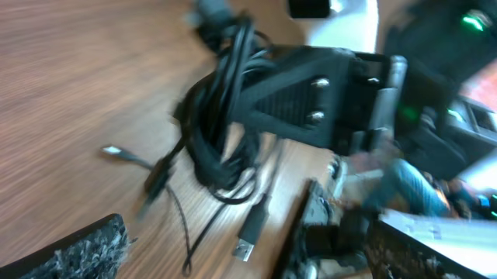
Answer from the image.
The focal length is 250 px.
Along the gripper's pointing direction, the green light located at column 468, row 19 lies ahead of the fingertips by 11.6 centimetres.
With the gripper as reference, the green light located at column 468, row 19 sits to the right.
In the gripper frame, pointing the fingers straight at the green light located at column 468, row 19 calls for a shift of 14.8 centimetres right and 7.1 centimetres up.
